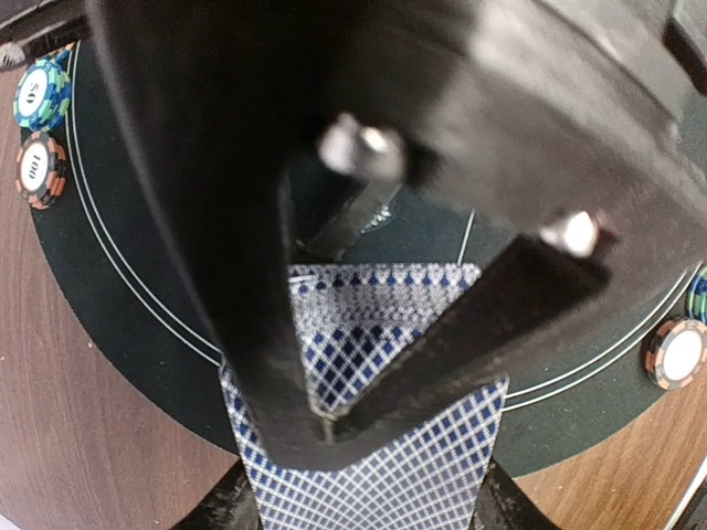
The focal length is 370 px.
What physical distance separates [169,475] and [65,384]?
88 mm

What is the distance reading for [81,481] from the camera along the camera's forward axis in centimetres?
18.9

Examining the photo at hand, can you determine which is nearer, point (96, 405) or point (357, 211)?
point (357, 211)

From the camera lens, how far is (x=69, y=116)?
0.487ft

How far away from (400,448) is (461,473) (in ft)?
0.051

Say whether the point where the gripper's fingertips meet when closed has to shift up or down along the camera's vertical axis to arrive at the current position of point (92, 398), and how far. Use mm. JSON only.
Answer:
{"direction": "down", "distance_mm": 21}

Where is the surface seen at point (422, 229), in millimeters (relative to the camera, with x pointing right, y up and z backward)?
(24, 19, -150)

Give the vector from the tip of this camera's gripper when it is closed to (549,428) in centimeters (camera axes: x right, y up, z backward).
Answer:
(9.3, -2.4, -6.8)

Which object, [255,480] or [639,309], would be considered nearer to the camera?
[255,480]

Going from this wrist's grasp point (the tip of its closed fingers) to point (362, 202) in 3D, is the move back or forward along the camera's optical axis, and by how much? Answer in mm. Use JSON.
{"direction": "forward", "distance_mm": 30}

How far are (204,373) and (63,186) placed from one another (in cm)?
13.1

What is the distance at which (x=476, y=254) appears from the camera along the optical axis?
0.493 ft

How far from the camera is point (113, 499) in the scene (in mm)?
189

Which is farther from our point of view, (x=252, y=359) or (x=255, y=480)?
(x=255, y=480)

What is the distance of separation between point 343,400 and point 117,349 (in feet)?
0.525

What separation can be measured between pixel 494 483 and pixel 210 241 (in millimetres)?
77

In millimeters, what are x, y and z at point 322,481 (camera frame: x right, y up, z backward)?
(-9, -46, -73)

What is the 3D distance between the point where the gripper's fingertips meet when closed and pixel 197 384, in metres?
0.111

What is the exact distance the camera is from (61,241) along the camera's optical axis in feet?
0.523

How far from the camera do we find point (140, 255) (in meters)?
0.158

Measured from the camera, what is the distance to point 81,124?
0.149m

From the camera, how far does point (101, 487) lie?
7.40 inches

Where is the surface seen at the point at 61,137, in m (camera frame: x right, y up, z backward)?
(-0.168, 0.077, -0.150)

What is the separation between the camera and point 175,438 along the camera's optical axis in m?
0.175

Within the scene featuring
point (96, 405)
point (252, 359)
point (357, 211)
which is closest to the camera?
point (252, 359)

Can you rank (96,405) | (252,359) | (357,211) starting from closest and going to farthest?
1. (252,359)
2. (357,211)
3. (96,405)

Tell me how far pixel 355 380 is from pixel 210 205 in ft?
0.169
